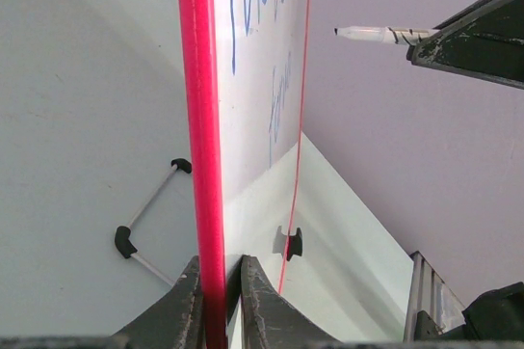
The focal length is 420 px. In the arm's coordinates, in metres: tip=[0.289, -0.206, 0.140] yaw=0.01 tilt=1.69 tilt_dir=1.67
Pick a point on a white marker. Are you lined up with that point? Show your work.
White marker: pixel (393, 35)
Spot straight below the gripper: (225, 266)
Error right in the picture ≈ 0.068 m
Error up in the picture ≈ 0.171 m
Picture right, in the arm's axes = (cos(yaw), sin(yaw)) = (cos(0.01), sin(0.01)) = (1.000, 0.010)
Picture up, in the arm's axes = (-sin(yaw), cos(yaw)) = (-0.010, 1.000)
Move = error right × picture right + error up × picture up = 0.068 × (1.000, 0.010) + 0.171 × (-0.010, 1.000) = (0.066, 0.172) m
Target = tip + move = (0.289, -0.206) + (0.066, 0.172) = (0.355, -0.034) m
Length of the move = √(0.066² + 0.172²) = 0.184 m
Lined up (within 0.02 m)? 0.184 ≥ 0.02, so no
